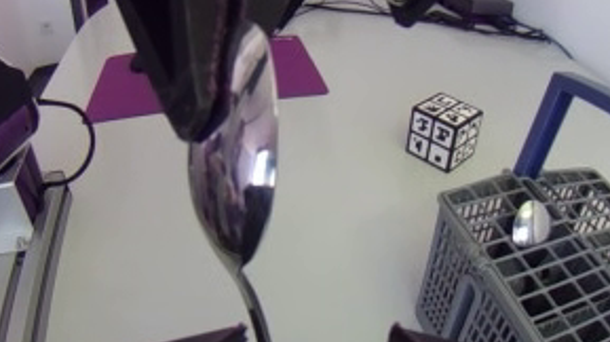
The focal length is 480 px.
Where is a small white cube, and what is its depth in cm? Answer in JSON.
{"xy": [446, 127], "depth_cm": 49.8}
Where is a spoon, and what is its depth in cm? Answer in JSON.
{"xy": [239, 174], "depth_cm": 8.5}
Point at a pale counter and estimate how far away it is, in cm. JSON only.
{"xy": [342, 174], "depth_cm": 51.8}
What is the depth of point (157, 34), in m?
0.091
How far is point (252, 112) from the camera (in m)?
0.082
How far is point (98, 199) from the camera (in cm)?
47.6
